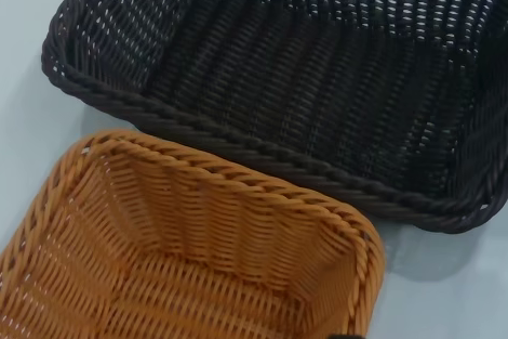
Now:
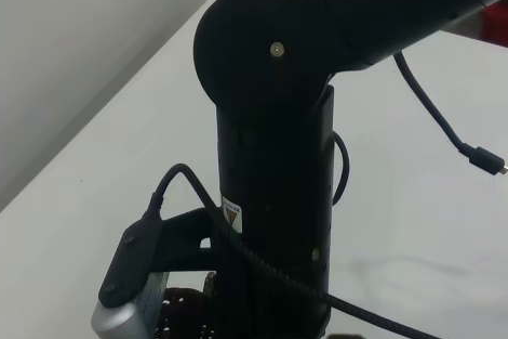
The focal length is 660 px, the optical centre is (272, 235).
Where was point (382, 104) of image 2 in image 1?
out of view
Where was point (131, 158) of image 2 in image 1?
out of view
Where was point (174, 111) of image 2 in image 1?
out of view
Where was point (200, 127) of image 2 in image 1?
out of view
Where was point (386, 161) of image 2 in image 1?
out of view
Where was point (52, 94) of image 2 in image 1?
out of view
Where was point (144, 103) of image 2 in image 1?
out of view
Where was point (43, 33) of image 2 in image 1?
out of view
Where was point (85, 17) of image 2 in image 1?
out of view
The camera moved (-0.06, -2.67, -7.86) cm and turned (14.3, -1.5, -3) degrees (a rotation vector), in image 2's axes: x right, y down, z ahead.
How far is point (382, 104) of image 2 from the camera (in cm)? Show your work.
Match in image 1: out of view, so can't triangulate
Depth: about 73.5 cm
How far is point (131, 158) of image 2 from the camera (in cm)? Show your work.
Match in image 1: out of view, so can't triangulate
Depth: about 70.3 cm
